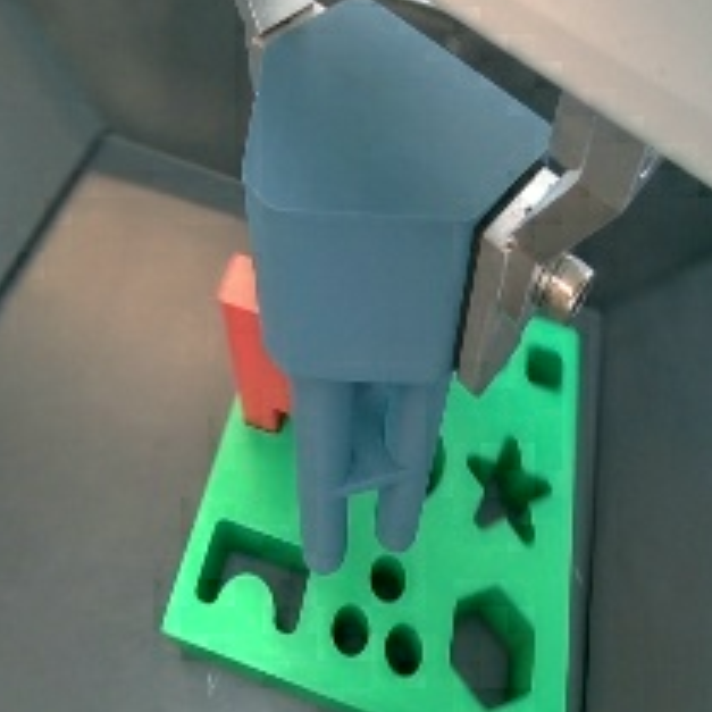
### The surface at (189, 338) from the surface at (499, 182), distance (m)?
0.362

### Compute the depth of the surface at (499, 182) in camera coordinates. Give it in m.
0.116

### Does the gap between the lens and the surface at (202, 533) exceed 0.8 m? Yes or no?
no

### From the camera, how far is the surface at (356, 693) (m)?
0.292

### How far is it from the surface at (570, 683) over to the surface at (512, 141) (m)?
0.315

### What depth would a depth sensor at the camera report for the surface at (512, 141) (m)?
0.123

